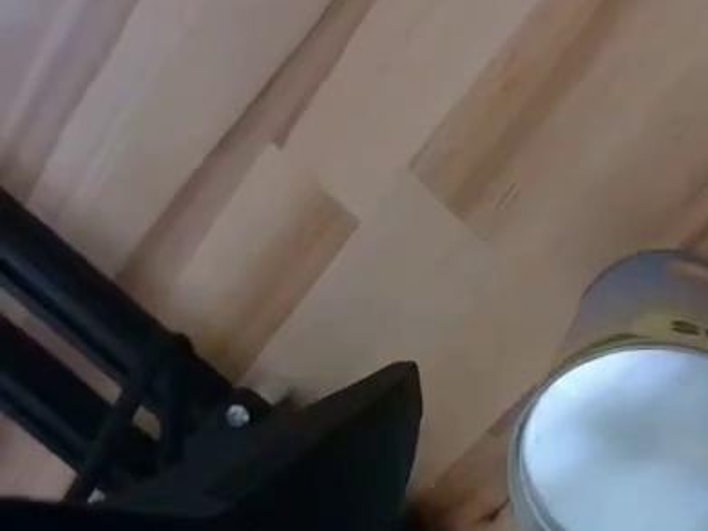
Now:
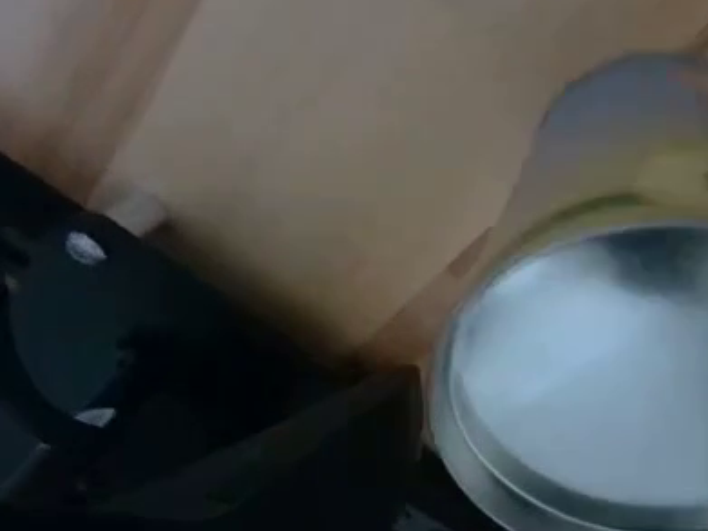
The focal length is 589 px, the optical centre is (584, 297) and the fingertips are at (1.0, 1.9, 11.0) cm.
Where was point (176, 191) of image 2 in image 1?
[301, 371]
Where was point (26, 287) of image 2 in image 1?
[192, 447]
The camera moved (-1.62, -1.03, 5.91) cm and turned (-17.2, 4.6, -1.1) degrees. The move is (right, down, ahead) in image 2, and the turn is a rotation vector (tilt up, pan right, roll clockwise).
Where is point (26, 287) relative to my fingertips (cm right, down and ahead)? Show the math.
In image 1: (192, 447)
Lens distortion: small
With the camera's turn undone = (192, 447) rotated by (17.2, -4.6, 1.1) degrees = (131, 262)
Disparity in x = 131 − 26 = 105 px
Pixels from centre = 131 − 584 = -453 px
Depth = (focal length × move right − pixels from centre × move ahead) ÷ disparity = (589 × (-1.62) − (-453) × 5.91) ÷ 105 = (-954.18 − (-2677.23)) ÷ 105 = 1723.05 ÷ 105 = 16.4 cm
Right of the camera ≈ -15.8 cm
Down from the camera ≈ -0.3 cm
Offset = (right, down, depth) − fingertips = (-15.8, -0.3, 16.4) − (1.0, 1.9, 11.0) = (-16.8, -2.2, 5.4) cm
Between the fingers? no
